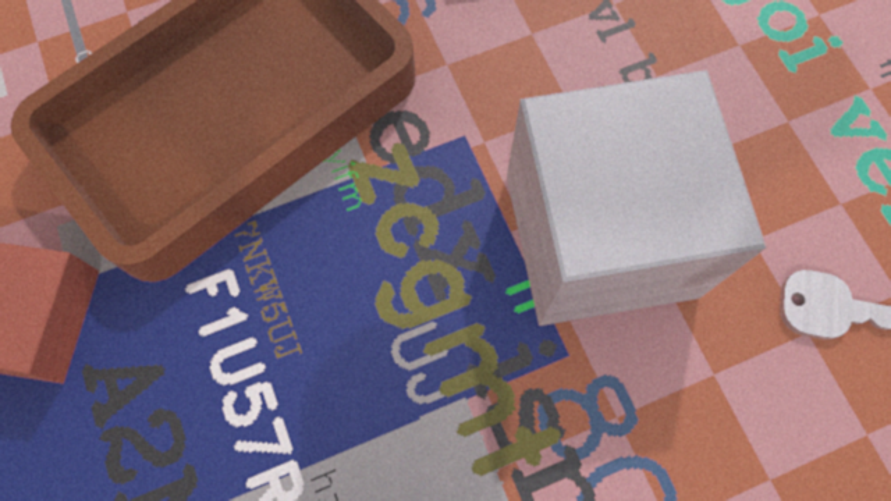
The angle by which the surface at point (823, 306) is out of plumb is 90 degrees.
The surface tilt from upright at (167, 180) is 90 degrees.
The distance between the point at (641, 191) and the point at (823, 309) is 7.5 cm.
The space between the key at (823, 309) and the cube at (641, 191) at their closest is 2.2 cm.
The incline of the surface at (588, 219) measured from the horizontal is 0 degrees.
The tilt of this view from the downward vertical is 18 degrees.
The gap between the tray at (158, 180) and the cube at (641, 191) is 4.1 cm.
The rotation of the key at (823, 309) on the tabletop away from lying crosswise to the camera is 12 degrees.
